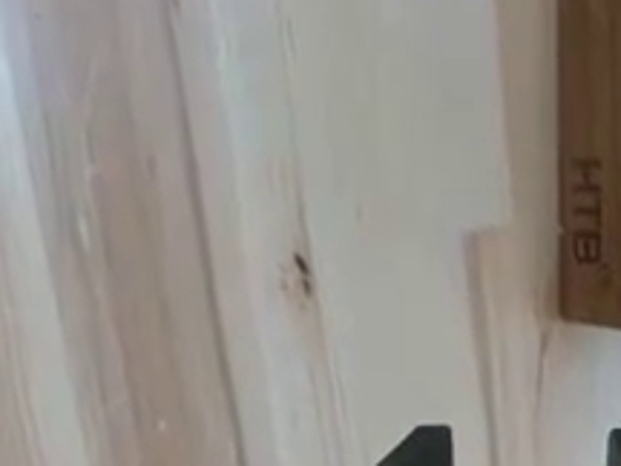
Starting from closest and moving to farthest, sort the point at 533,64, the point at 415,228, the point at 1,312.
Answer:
the point at 1,312 → the point at 415,228 → the point at 533,64

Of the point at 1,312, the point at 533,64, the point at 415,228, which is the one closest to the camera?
the point at 1,312

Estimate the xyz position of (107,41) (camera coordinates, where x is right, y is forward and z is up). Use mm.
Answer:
(-39, 195, 37)

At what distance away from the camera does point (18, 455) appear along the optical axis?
187mm

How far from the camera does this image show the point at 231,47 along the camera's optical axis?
0.211 m

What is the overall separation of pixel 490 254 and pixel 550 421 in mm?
60

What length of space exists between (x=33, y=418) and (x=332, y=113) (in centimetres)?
9.6

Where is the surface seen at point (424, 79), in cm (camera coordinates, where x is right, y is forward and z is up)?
(3.0, 24.3, 4.0)

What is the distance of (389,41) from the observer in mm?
237

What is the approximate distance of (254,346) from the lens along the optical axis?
0.713 feet

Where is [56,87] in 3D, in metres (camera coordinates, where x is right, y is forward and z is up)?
(-0.048, 0.190, 0.027)

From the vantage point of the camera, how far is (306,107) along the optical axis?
0.223 metres

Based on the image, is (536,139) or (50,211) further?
(536,139)

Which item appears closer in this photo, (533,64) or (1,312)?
(1,312)

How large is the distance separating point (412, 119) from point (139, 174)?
0.250 ft

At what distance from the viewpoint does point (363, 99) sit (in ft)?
0.763

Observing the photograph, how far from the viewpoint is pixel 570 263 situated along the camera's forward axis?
0.274 meters

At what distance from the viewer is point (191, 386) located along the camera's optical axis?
0.208 m

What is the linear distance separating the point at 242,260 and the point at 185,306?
0.017 meters

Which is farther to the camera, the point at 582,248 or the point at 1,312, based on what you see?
the point at 582,248

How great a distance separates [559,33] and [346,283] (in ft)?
0.339

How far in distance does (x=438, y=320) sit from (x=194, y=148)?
84 millimetres

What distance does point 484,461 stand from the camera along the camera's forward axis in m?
0.263
